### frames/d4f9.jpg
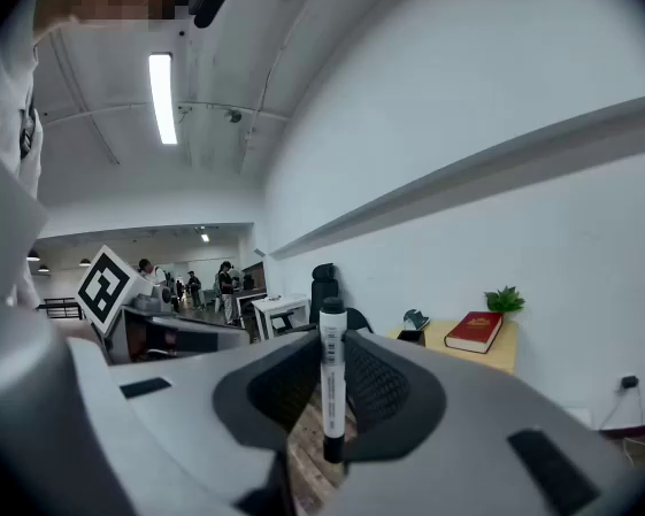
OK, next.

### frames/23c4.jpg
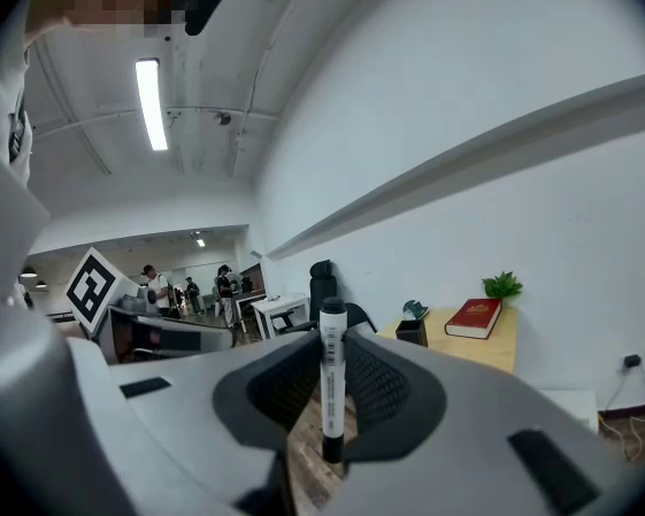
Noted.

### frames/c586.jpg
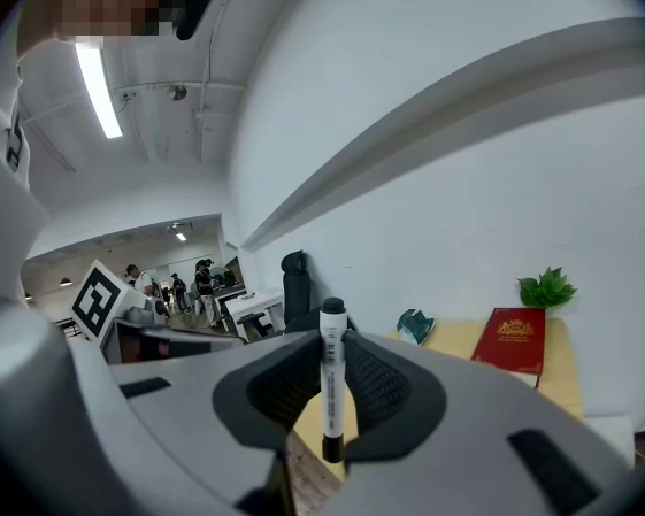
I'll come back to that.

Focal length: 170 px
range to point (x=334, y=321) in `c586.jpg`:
11 cm
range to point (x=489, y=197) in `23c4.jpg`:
56 cm
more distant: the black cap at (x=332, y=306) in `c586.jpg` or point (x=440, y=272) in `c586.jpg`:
point (x=440, y=272) in `c586.jpg`
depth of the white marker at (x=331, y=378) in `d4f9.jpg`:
11 cm
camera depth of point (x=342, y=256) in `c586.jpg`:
101 cm
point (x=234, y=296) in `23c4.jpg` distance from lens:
389 cm
